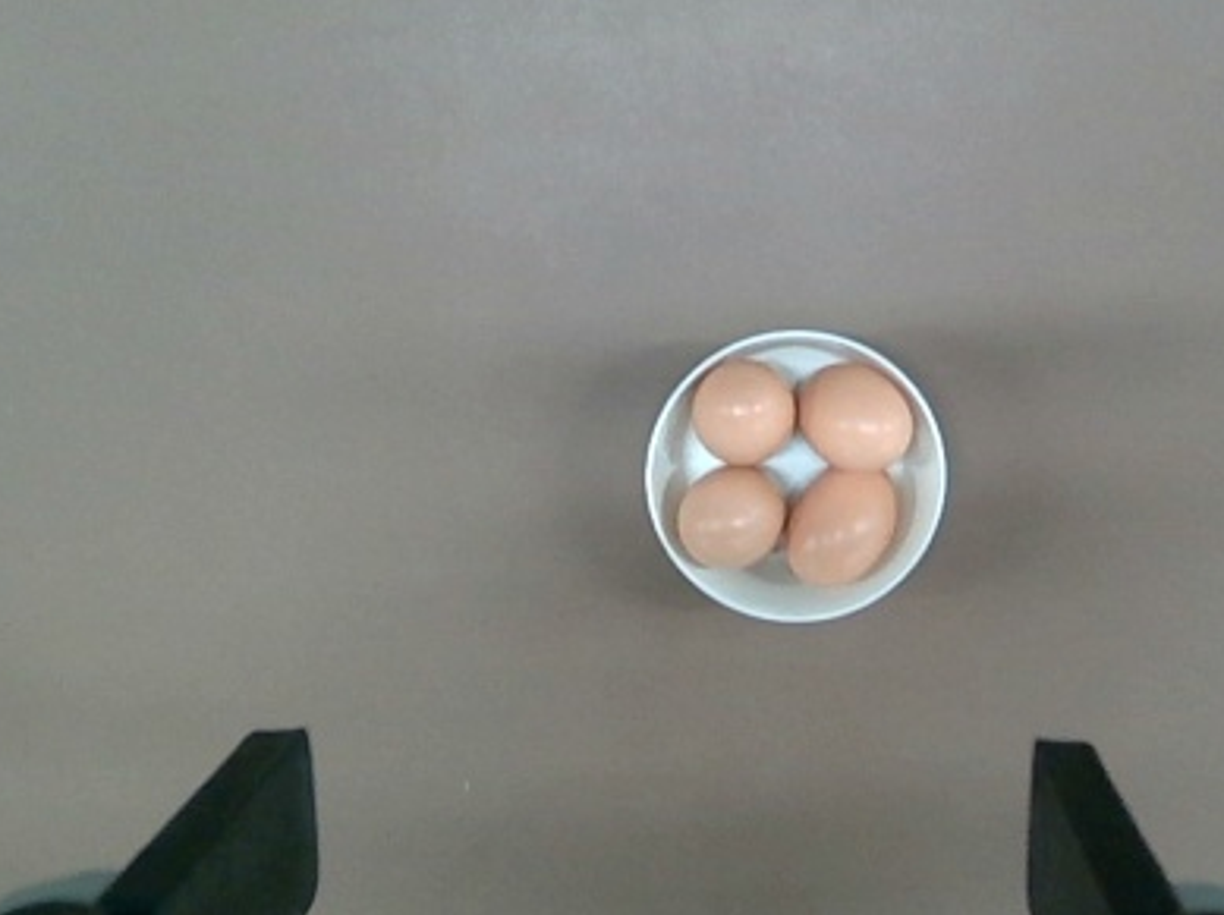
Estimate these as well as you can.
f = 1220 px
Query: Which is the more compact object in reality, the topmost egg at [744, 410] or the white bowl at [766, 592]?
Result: topmost egg
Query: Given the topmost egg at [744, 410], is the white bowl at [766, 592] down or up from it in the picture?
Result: down
